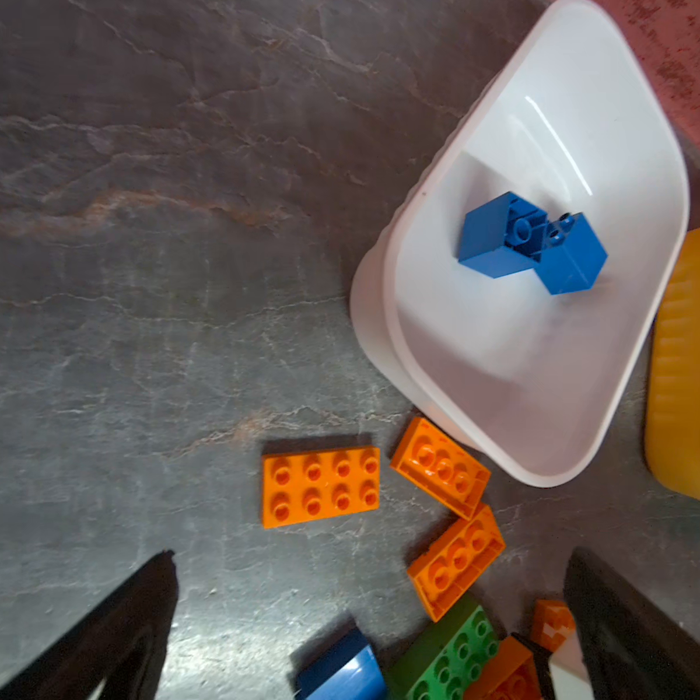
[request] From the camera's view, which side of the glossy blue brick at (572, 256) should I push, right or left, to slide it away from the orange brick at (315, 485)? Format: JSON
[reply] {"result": "left"}
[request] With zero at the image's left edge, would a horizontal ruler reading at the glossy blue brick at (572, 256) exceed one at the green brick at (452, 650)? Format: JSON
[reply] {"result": "yes"}
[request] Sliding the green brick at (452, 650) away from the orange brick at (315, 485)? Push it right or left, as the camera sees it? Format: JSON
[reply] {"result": "right"}
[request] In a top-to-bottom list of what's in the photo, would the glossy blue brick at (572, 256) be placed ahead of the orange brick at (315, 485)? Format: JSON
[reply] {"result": "yes"}
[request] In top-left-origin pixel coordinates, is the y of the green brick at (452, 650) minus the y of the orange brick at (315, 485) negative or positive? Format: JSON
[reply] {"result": "positive"}
